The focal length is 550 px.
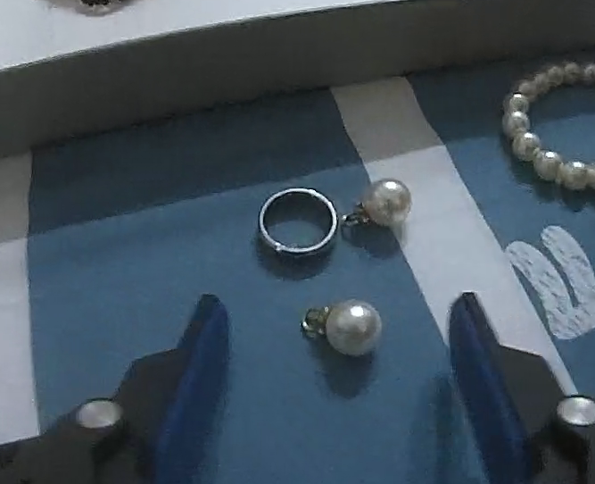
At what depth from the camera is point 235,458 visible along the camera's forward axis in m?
0.114

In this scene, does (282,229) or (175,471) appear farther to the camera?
(282,229)

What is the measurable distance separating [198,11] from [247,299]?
12.6 cm

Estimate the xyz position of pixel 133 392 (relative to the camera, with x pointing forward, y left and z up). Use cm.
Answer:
(8.8, 2.8, -2.6)

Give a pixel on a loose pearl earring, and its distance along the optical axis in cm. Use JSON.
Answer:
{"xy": [349, 327], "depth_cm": 12.2}

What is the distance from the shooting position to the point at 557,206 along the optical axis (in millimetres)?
153

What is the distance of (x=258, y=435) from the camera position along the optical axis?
11.7cm

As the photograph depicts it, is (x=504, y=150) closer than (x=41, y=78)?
No

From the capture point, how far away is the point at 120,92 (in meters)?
0.151

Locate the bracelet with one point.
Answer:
(556, 162)

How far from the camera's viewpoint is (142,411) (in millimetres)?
84

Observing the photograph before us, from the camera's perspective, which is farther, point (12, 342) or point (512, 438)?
point (12, 342)

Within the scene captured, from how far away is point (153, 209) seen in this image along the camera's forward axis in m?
0.150

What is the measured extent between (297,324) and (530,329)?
2.34 inches

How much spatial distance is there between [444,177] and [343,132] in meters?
0.034

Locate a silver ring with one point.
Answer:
(298, 223)

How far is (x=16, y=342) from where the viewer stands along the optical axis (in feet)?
0.415

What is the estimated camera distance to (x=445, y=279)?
14.0 centimetres

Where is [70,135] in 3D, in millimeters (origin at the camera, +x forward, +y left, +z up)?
(160, 72, 32)
